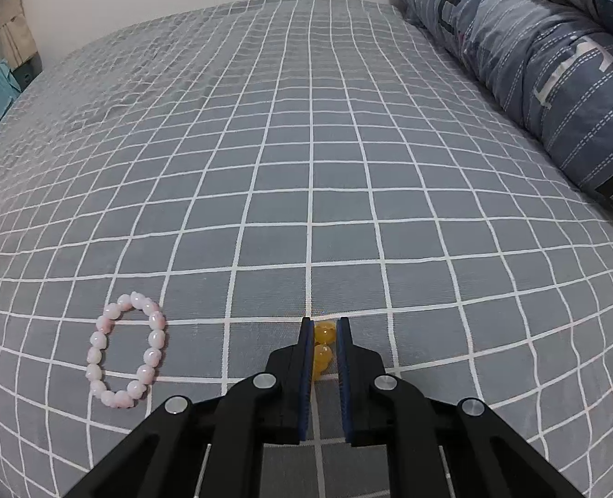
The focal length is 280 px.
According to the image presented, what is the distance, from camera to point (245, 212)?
216 mm

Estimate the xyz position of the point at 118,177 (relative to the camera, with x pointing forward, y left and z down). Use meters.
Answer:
(0.252, 0.206, -0.078)

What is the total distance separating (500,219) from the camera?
8.10 inches

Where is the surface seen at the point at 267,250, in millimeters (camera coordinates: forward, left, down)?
(194, 27, 1)

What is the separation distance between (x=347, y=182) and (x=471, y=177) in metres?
0.13

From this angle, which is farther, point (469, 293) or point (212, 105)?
point (212, 105)

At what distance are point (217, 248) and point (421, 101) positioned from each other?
1.138 feet

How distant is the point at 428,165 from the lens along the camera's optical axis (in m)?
0.25

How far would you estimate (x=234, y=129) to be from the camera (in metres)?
0.30

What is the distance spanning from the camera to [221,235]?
202 millimetres

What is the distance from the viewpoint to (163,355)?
5.88 inches

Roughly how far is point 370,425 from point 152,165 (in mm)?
300

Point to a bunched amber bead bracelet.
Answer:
(323, 354)

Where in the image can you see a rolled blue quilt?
(574, 96)

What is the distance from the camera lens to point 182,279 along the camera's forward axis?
0.592ft

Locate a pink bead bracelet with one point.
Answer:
(130,349)

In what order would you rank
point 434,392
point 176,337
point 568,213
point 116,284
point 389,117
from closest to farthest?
point 434,392 → point 176,337 → point 116,284 → point 568,213 → point 389,117

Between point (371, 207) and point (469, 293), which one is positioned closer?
point (469, 293)

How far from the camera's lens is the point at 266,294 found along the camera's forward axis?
0.573 ft

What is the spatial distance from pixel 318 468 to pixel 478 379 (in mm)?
107
